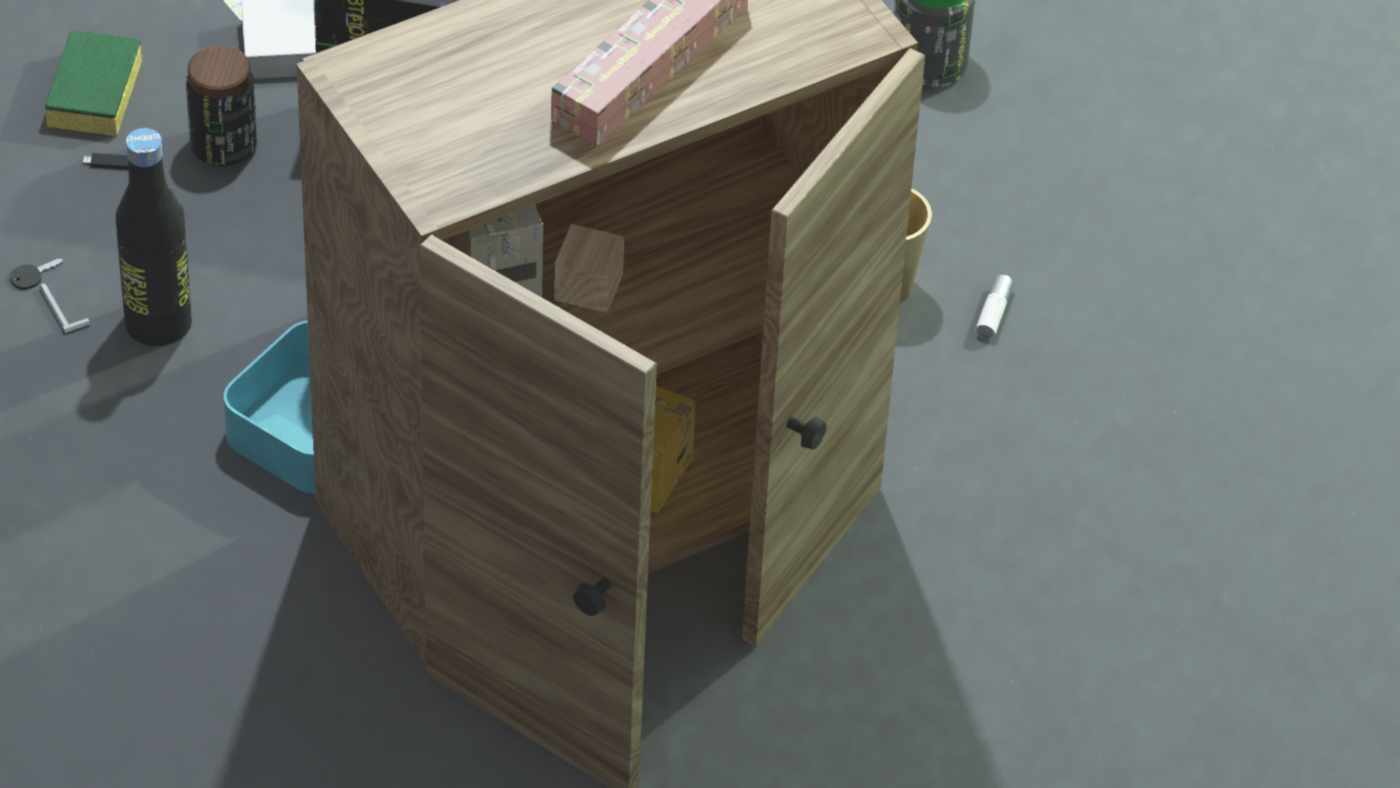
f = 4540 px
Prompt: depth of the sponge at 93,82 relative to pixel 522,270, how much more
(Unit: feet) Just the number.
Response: 2.2

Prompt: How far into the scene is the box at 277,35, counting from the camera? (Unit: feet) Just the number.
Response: 14.0

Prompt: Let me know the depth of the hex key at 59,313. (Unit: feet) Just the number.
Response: 13.3

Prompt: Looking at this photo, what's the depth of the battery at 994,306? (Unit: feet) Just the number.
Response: 13.4

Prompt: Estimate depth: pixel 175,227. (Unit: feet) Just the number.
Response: 13.0

